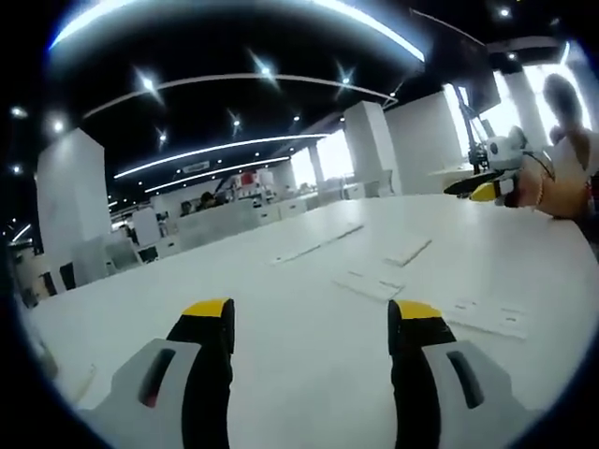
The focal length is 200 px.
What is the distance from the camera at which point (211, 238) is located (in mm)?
996

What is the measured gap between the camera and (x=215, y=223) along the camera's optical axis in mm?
1011

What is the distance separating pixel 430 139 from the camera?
3517mm

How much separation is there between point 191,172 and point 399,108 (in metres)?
5.80

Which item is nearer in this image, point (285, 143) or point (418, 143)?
point (418, 143)

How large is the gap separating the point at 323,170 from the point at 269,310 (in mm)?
5559

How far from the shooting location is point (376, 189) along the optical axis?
368.9 cm

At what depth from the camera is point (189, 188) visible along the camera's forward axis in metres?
5.01

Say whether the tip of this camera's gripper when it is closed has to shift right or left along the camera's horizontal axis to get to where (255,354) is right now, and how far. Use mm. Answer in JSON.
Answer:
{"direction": "left", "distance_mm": 54}

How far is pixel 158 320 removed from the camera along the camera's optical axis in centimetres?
25.5

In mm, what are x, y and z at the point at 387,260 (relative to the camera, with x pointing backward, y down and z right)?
(-329, 70, 142)

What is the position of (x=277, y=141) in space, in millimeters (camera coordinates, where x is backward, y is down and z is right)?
(-5183, -2228, -862)

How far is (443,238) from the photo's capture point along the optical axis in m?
0.34

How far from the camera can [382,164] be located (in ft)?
12.23

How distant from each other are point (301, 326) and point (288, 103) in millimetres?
4285

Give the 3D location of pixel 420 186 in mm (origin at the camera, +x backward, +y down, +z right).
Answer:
(-4005, -805, 2594)

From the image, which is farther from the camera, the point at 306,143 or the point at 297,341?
the point at 306,143

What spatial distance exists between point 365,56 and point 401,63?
30.84 inches

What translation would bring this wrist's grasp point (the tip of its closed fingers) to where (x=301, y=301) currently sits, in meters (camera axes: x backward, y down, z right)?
(-0.146, 0.065, -0.007)

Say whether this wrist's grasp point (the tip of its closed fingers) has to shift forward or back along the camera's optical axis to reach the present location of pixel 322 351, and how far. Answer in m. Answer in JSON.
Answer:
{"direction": "forward", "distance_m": 0.038}

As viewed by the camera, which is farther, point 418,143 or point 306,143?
point 306,143

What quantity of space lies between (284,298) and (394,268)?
0.18m

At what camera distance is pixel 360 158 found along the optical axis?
4082 mm

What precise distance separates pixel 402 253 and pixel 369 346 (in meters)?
0.22

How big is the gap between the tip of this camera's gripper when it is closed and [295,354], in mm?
91

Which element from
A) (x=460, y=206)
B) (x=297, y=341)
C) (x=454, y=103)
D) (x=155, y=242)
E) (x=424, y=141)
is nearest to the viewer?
(x=297, y=341)

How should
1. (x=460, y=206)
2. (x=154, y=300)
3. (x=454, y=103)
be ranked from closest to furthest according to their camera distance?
(x=154, y=300) < (x=460, y=206) < (x=454, y=103)
